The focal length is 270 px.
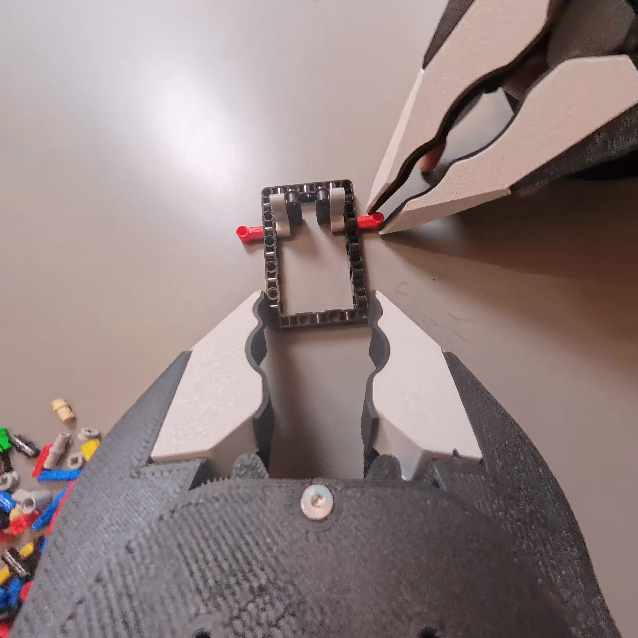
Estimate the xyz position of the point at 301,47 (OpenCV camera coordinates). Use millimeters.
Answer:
(-13, -200, 197)

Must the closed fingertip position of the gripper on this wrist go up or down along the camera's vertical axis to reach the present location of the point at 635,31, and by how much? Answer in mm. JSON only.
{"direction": "up", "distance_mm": 74}

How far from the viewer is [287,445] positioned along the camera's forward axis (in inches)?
5.52

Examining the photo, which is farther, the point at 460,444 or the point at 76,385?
the point at 76,385

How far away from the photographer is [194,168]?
0.177 m

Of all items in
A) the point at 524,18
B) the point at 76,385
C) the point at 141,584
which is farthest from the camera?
the point at 76,385

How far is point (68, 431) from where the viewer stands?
143mm

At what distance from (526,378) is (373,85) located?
8.45 inches

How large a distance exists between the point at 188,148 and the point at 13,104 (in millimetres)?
134

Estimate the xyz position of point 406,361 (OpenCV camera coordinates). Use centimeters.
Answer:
(2.9, 1.4, 8.8)

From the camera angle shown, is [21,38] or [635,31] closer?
[635,31]

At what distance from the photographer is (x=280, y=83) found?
190 mm

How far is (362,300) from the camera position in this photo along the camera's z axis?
15.1 centimetres

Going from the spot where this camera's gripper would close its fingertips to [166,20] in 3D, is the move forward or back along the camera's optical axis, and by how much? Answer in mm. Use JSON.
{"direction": "forward", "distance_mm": 52}

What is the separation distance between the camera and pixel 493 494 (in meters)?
0.055

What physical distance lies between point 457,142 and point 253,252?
0.153 meters

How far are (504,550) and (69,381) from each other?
0.652 feet

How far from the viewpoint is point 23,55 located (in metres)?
0.199

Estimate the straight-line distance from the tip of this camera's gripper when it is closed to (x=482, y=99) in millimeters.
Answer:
180

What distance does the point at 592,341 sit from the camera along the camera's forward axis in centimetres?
14.8

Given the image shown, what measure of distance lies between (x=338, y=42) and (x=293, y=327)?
0.706 ft

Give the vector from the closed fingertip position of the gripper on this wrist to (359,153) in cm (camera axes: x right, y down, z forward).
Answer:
(2.7, -9.5, 2.5)

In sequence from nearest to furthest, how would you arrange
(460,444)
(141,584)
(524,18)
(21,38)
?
(141,584) → (460,444) → (524,18) → (21,38)

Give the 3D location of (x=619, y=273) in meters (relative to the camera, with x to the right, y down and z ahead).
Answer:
(0.175, -0.027, 0.156)

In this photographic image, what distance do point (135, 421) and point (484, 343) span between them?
16.2 cm

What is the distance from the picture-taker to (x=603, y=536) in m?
0.128

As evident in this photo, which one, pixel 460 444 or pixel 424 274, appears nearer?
pixel 460 444
